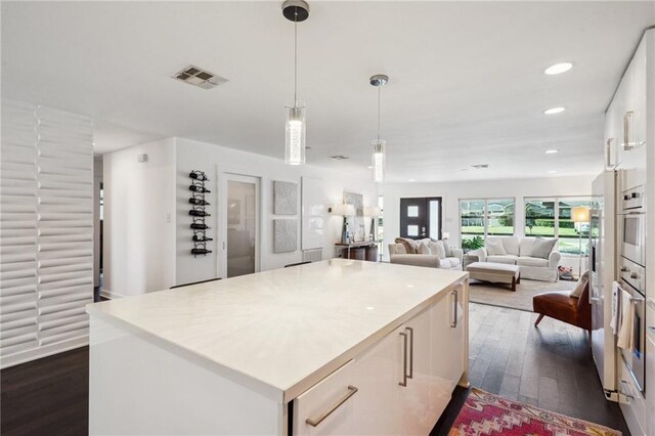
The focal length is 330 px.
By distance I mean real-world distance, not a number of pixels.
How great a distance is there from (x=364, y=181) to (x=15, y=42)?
6.82 metres

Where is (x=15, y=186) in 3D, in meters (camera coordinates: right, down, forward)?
(-2.79, -0.28, 2.93)

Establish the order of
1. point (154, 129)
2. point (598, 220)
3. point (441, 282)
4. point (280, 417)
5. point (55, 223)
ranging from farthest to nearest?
point (154, 129)
point (55, 223)
point (598, 220)
point (441, 282)
point (280, 417)

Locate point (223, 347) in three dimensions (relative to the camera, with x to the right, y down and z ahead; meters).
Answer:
(-0.34, 0.42, 1.06)

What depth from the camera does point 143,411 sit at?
123 centimetres

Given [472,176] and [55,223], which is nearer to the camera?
[55,223]

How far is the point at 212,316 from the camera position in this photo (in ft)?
4.58

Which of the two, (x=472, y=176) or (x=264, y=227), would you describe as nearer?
(x=264, y=227)

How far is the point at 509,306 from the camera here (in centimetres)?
486

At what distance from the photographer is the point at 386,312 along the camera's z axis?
57.2 inches

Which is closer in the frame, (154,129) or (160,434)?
(160,434)

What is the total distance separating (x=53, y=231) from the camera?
3164 mm

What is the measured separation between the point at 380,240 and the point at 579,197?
16.4ft

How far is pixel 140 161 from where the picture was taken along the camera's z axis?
4648mm

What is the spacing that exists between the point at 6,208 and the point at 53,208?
0.34 meters

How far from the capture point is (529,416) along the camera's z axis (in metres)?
2.17

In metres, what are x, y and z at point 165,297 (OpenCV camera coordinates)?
(-0.86, 0.42, 1.74)

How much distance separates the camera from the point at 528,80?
2.44m

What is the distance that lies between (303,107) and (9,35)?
1.76 m

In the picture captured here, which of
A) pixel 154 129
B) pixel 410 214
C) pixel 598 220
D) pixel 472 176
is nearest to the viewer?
pixel 598 220

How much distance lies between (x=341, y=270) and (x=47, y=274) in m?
2.84

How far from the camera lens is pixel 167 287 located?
4.32 metres

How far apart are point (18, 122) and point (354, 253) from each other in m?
5.73
